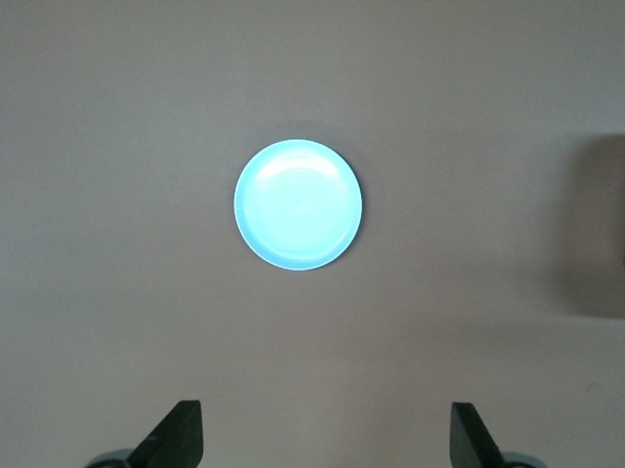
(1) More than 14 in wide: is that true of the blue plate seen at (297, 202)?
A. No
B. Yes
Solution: A. No
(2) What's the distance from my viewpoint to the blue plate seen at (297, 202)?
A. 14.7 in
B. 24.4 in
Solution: B. 24.4 in
